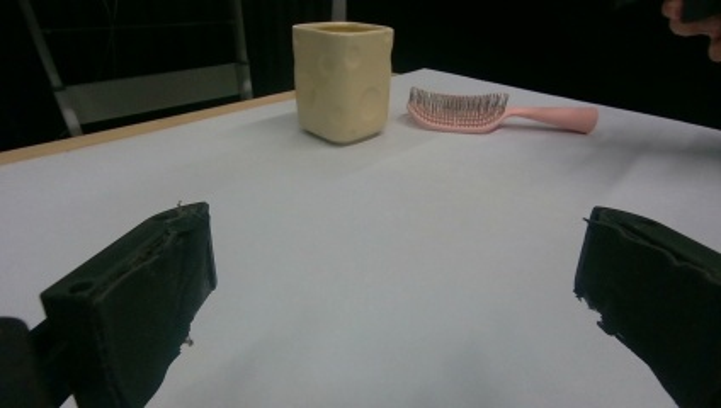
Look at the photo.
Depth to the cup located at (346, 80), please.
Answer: 0.35 m
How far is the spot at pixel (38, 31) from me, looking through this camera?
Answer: 1.24 m
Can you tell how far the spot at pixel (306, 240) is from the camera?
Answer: 0.25 m
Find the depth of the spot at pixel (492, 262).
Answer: 0.24 m
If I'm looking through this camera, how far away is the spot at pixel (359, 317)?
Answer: 0.20 m
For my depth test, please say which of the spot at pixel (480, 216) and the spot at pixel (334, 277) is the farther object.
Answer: the spot at pixel (480, 216)
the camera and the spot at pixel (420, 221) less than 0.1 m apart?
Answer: no
